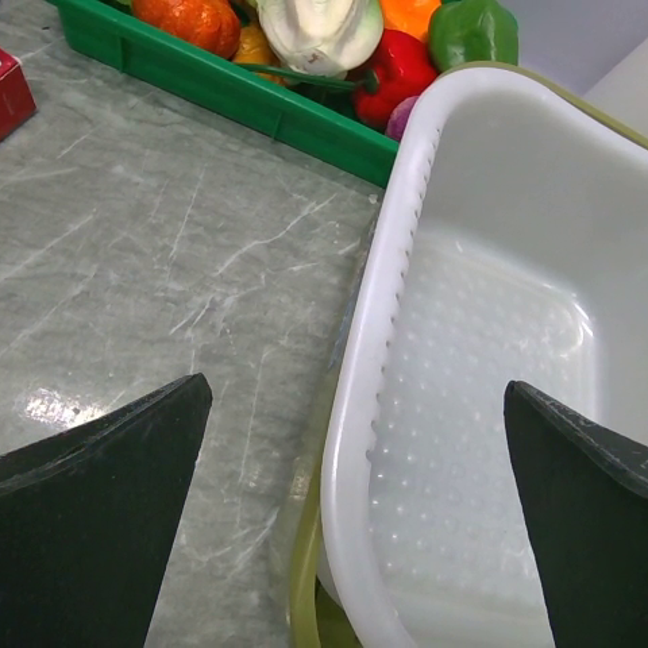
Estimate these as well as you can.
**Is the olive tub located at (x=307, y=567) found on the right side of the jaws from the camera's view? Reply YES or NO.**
NO

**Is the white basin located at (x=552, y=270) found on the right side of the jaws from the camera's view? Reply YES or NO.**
YES

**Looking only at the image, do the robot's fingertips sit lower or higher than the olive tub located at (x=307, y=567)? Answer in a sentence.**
In the image, the robot's fingertips appear higher than the olive tub located at (x=307, y=567).

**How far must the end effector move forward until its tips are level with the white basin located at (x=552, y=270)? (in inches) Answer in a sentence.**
Depth-wise, along the approach, the white basin located at (x=552, y=270) lies in front of the fingers by 9.8 inches.

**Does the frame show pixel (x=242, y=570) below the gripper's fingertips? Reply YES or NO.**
YES.

